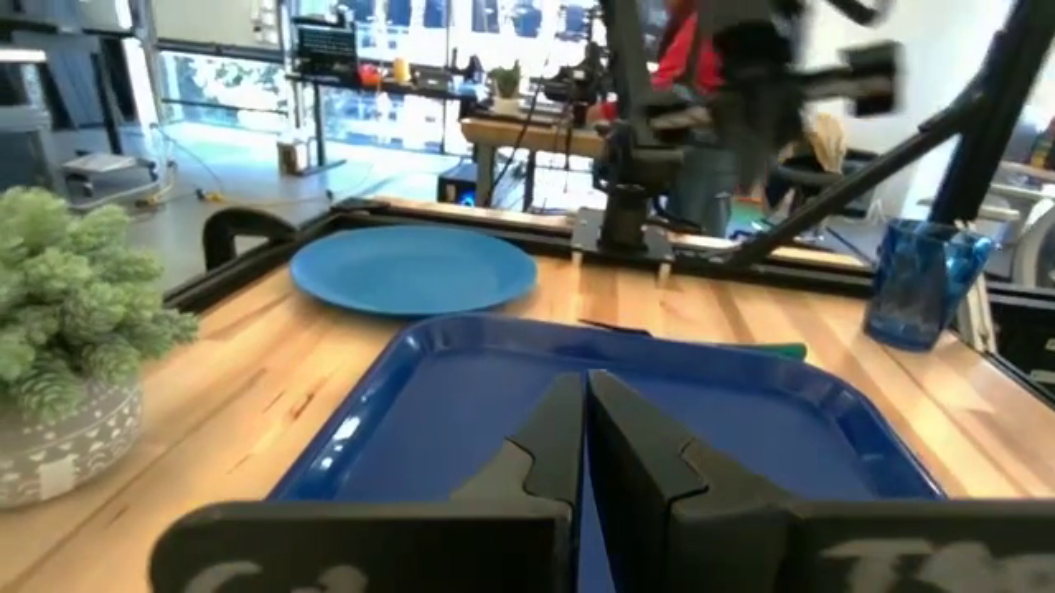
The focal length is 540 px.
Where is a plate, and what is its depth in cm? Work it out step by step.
Position in the image: (389, 270)
Edge pixels: (290, 270), (536, 270)
Apparent size = 536 - 290 = 246 px
Physical size ~ 24.0 cm
Distance = focal length * physical size / apparent size = 540 * 24.0 / 246 = 52.7 cm
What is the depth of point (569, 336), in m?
0.449
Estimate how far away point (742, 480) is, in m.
0.062
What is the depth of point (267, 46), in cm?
384.0
